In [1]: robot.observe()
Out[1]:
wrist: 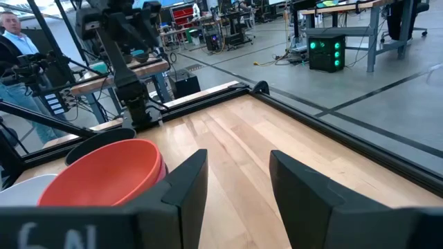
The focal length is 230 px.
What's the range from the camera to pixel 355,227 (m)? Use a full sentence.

In this image, the depth of pixel 355,227 is roughly 0.05m.

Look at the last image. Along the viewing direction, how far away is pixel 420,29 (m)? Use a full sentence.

Seen from the camera, pixel 420,29 lies at a depth of 3.79m.

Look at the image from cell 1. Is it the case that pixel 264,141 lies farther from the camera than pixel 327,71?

no

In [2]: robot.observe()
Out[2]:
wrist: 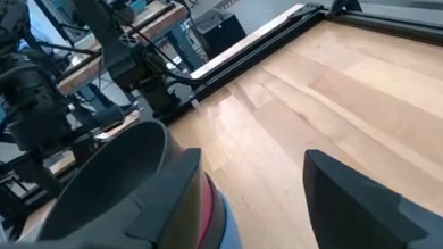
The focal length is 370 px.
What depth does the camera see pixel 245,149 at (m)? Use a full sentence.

The distance between the camera and pixel 245,149 comes out to 0.52m.

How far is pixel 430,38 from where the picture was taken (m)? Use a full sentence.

The camera sees pixel 430,38 at a depth of 0.48m.

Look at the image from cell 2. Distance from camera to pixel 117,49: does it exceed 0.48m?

yes

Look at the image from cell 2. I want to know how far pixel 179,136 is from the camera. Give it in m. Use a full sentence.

Judging by eye, pixel 179,136 is 0.68m from the camera.

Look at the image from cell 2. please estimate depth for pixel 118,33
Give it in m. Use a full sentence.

Measured from the camera, pixel 118,33 is 0.65m away.

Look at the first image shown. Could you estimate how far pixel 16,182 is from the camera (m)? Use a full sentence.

The distance between the lens and pixel 16,182 is 0.57m.

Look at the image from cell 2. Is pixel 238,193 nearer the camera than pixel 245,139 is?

yes

